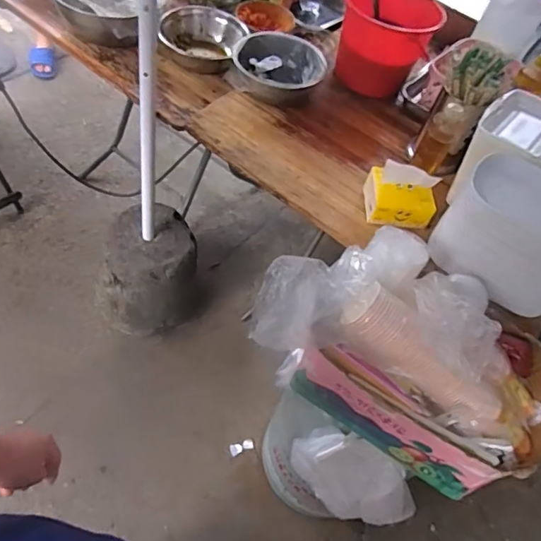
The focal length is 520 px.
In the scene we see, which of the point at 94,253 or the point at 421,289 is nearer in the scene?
the point at 421,289

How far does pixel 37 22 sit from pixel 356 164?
813 millimetres

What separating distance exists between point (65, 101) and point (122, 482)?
1410 mm

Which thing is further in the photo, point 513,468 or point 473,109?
point 473,109

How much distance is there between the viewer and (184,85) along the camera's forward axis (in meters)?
1.133

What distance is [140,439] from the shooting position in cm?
136.5

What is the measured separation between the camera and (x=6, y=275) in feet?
5.099

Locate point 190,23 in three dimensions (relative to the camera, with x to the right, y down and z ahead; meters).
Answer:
(-0.191, -0.587, 1.198)

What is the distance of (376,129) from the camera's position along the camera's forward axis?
1.137 metres

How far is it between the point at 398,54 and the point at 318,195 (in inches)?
15.88

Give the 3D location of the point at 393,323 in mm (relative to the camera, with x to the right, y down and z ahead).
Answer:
(162, 69, 688)

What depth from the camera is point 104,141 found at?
6.171ft

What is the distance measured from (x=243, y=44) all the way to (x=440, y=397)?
0.836 meters

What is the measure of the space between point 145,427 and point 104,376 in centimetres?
19.4

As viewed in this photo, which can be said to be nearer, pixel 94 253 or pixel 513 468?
pixel 513 468

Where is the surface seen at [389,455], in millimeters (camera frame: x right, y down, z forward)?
(183, 283, 814)

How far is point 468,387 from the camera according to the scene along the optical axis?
715 millimetres

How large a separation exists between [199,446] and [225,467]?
8.6 centimetres

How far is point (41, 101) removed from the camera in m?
1.896

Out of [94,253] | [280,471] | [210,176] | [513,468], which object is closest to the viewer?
[513,468]

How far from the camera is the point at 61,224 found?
1.672 meters

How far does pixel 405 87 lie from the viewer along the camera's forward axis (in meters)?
1.169

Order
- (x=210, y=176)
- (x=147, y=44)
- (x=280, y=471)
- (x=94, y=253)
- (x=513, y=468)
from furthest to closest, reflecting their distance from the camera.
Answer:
(x=210, y=176), (x=94, y=253), (x=280, y=471), (x=147, y=44), (x=513, y=468)
